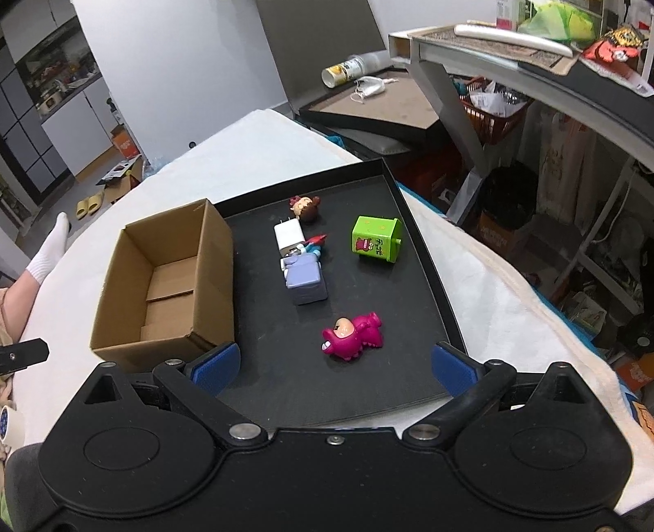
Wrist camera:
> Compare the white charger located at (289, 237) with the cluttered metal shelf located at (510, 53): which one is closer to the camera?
cluttered metal shelf
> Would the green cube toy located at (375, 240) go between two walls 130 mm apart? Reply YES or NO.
YES.
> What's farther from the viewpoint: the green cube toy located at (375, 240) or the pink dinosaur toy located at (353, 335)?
green cube toy
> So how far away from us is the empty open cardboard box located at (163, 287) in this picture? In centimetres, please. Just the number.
40.7
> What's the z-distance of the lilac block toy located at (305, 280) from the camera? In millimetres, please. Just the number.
338
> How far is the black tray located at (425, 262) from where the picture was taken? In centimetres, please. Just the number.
36.1
